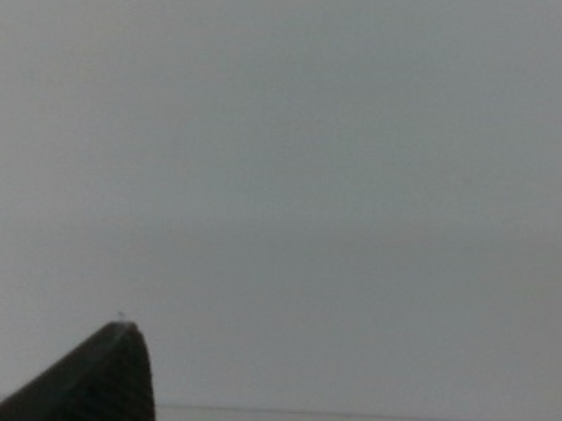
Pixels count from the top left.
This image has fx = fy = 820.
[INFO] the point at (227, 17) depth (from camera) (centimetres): 57.6
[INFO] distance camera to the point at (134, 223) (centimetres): 65.2
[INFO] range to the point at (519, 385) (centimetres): 66.1
